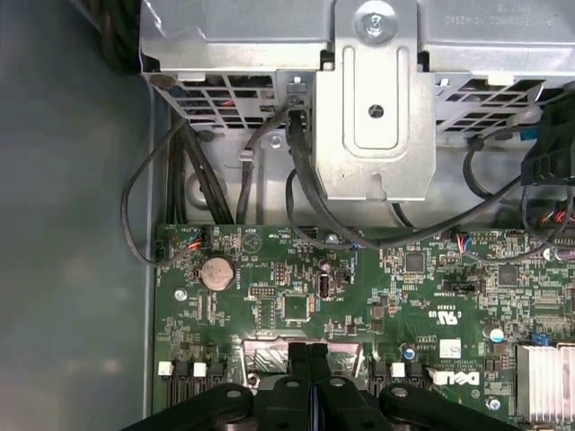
[INFO] estimated depth of the spot at pixel (334, 292): 9 in
[INFO] range to the spot at pixel (437, 400): 4 in
[INFO] the metal drive cage seen at (377, 99) distance from lens: 6 in
[INFO] closer: the spot at pixel (446, 403) or the spot at pixel (172, 217): the spot at pixel (446, 403)
[INFO] straight-line distance the metal drive cage seen at (377, 99) to the spot at pixel (542, 117): 4 in
[INFO] measured depth of the spot at pixel (515, 140): 9 in
